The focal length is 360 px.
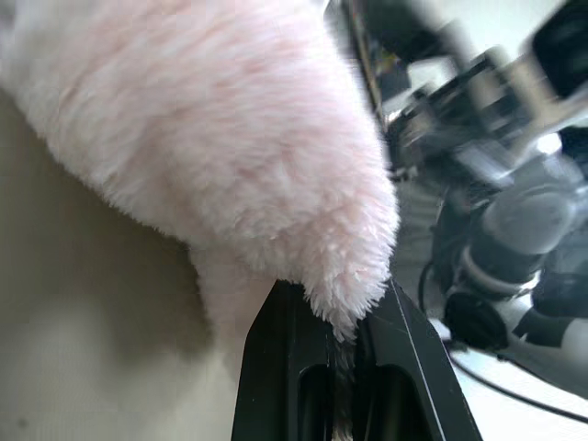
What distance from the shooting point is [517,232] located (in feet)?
0.829

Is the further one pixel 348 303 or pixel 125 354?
pixel 125 354

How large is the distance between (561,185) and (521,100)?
0.090 m

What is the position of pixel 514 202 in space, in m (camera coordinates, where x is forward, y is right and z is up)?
(0.247, 0.152, 0.014)

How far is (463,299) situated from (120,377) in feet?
0.957

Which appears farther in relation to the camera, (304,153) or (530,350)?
(530,350)

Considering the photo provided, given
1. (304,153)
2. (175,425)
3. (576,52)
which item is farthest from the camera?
(576,52)

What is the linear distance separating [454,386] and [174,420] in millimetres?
78

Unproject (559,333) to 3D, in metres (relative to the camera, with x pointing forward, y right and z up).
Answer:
(0.273, 0.203, -0.085)

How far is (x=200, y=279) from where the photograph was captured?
103 mm

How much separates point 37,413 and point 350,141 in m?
0.082

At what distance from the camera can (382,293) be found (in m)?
0.068

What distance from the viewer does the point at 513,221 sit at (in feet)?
0.827

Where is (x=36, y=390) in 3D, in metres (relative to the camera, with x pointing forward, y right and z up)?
(0.072, -0.052, -0.034)

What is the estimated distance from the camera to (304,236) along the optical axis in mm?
63

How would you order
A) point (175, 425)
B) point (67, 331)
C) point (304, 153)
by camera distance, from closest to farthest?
point (304, 153) < point (67, 331) < point (175, 425)

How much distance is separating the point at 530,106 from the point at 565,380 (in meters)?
0.221

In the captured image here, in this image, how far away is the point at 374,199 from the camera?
63mm

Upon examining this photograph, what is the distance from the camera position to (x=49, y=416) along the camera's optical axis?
0.074m

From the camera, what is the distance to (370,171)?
0.063m

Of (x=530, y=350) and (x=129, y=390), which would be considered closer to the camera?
(x=129, y=390)

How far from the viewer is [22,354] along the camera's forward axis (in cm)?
7.1

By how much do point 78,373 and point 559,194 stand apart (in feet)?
0.896
